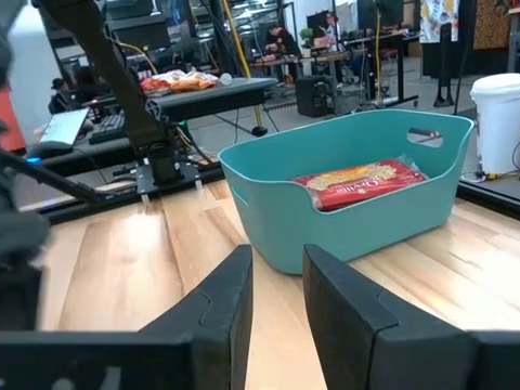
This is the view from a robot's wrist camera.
[request] How far off is the basket at (359, 234) from the hand's fingertips? I need it in mm.
[reply] ~276 millimeters.
